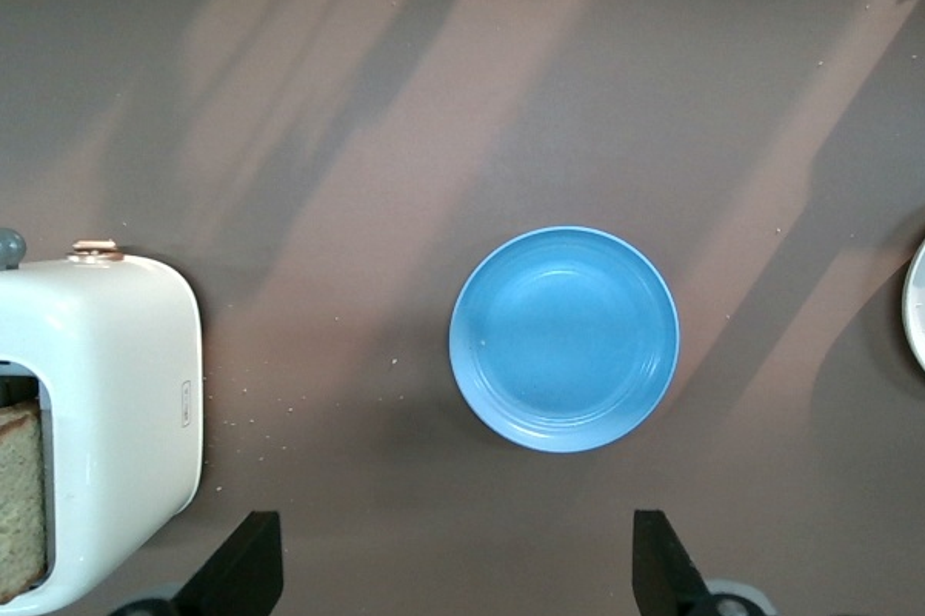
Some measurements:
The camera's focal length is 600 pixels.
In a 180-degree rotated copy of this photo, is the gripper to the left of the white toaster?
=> yes
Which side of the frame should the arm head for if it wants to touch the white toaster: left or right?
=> left
